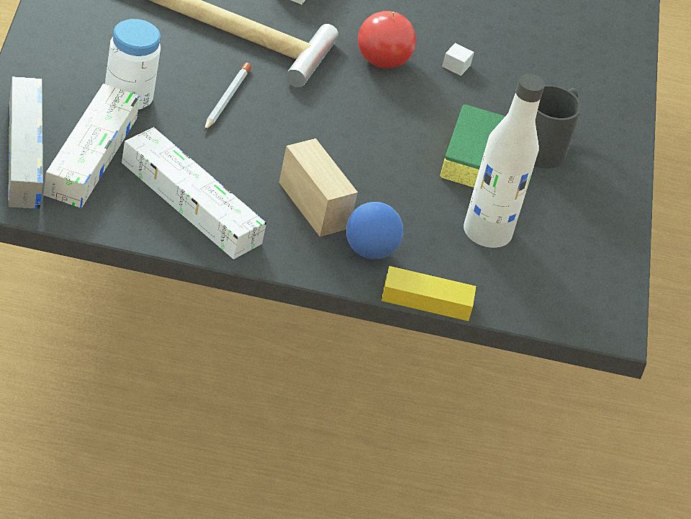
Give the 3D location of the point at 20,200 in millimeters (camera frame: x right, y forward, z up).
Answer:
(-372, 2612, 68)

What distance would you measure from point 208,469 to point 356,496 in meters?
0.213

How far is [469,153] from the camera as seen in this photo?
109.17 inches

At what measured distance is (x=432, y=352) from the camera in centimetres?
345.9

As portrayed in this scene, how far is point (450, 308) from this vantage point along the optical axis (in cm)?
260.6

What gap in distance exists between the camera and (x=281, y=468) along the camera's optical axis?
323.8 centimetres

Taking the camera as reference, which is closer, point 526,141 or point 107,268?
point 526,141

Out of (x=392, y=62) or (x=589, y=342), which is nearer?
(x=589, y=342)

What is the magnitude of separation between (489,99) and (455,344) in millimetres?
656

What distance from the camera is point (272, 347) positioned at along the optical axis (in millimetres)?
3409

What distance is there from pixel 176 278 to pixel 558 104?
554 mm

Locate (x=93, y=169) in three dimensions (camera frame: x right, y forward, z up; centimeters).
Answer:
(-29.1, 263.4, 10.4)

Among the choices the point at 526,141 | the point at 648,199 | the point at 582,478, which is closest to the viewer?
the point at 526,141

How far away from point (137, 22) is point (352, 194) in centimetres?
34.3

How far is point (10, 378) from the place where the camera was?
10.735ft

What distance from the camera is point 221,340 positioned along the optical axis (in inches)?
133.86

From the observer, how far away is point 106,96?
2731 millimetres
